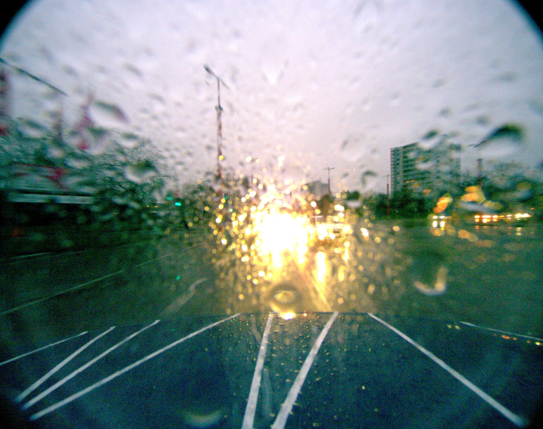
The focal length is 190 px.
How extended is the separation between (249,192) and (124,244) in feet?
118

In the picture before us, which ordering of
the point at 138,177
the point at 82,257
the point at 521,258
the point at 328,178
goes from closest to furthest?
the point at 521,258
the point at 82,257
the point at 138,177
the point at 328,178

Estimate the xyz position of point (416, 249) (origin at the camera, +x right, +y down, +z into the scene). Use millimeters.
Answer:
(6451, 1456, 8537)

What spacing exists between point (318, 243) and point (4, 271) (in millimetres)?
12492

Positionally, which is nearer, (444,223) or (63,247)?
(63,247)

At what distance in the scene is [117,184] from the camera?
90.1ft

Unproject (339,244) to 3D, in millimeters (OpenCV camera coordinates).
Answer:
(3901, 1600, 11113)

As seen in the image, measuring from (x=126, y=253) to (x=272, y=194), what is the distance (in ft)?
93.9

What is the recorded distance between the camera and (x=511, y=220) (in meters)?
37.3

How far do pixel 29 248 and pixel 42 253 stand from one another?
2.80 metres

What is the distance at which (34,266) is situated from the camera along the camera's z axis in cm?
674

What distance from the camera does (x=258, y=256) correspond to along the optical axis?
25.6ft

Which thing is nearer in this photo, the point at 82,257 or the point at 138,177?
the point at 82,257

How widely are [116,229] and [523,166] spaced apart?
81.6 metres

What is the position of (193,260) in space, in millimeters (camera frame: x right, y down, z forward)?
(-3056, 1701, 7386)

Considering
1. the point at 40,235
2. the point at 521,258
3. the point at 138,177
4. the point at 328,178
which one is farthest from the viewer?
the point at 328,178

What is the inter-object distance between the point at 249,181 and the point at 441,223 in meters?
48.8

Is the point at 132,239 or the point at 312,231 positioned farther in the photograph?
the point at 132,239

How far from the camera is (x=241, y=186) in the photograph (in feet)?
156

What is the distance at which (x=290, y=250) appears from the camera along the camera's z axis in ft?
29.6

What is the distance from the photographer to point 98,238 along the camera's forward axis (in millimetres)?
14376

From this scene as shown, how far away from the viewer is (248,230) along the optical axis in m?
21.6

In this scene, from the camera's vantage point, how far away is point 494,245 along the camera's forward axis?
884 cm
